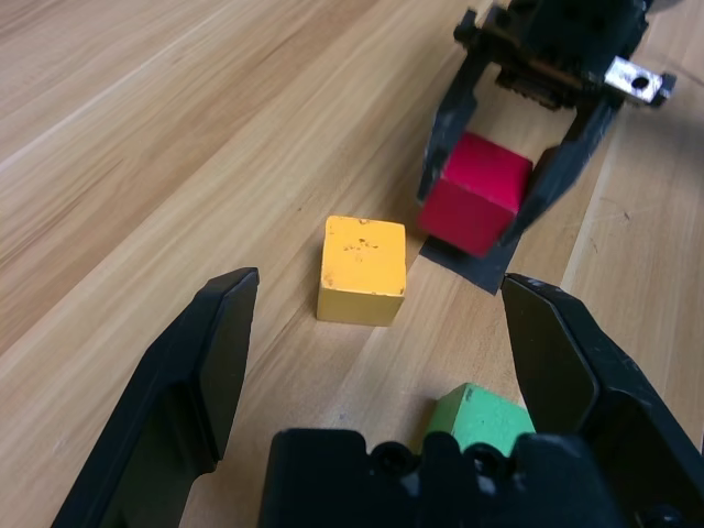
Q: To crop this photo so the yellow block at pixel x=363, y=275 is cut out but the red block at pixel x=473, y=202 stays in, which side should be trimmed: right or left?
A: left
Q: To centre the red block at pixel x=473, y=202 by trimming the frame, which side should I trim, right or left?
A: left
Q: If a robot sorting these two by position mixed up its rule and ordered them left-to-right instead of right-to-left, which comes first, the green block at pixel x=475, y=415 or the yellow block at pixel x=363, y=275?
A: the yellow block
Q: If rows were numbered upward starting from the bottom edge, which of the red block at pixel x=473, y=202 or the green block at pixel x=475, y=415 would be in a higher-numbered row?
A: the red block
